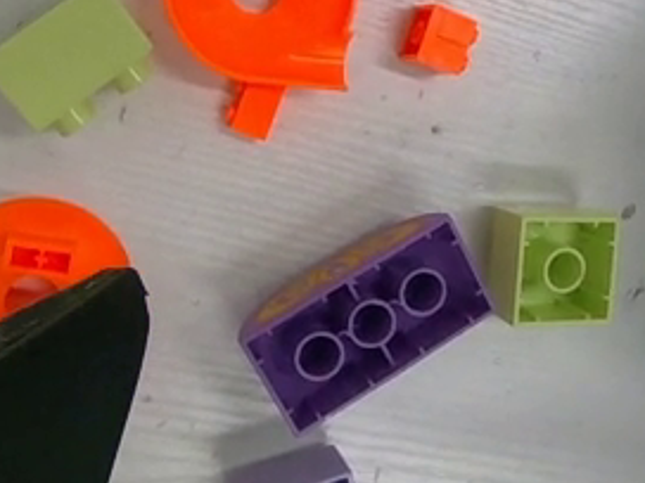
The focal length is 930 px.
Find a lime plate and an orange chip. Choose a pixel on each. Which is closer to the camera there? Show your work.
Lime plate: pixel (65, 58), depth: about 20.0 cm
Orange chip: pixel (439, 36), depth: about 24.8 cm
Comparison: 20.0 < 24.8
Closer to the camera: lime plate
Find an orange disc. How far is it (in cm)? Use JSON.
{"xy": [24, 271], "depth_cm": 21.9}
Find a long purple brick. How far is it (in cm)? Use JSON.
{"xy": [363, 318], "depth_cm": 25.2}
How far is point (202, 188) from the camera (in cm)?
24.5
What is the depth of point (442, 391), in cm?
27.9
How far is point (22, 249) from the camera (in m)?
0.219
